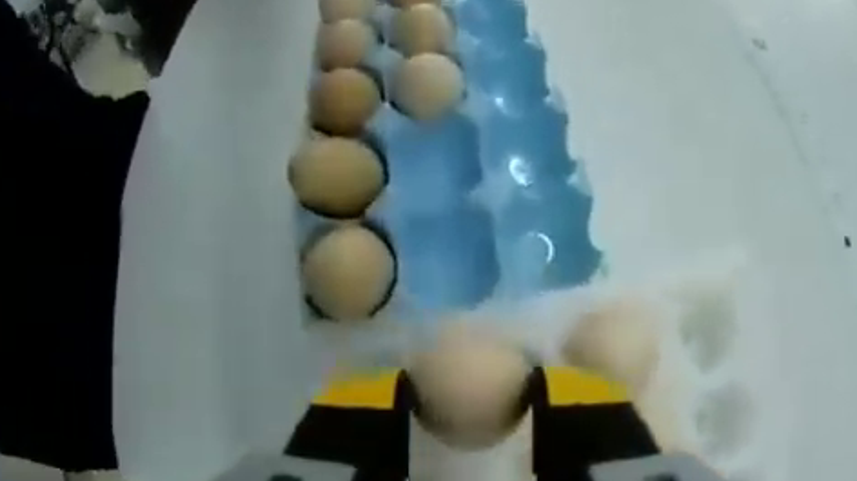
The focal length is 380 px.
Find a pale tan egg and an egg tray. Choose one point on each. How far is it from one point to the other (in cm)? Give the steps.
Pale tan egg: at (469, 382), depth ≈ 10.1 cm
Egg tray: at (480, 213), depth ≈ 17.6 cm
Difference across the image ≈ 4.5 cm
Depth difference = 17.6 − 10.1 = 7.5 cm
Total distance = √(difference across the image² + depth difference²) = √(4.5² + 7.5²) = 8.7 cm
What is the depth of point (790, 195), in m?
0.206
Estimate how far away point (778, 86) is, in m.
0.251
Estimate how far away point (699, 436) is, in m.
0.129
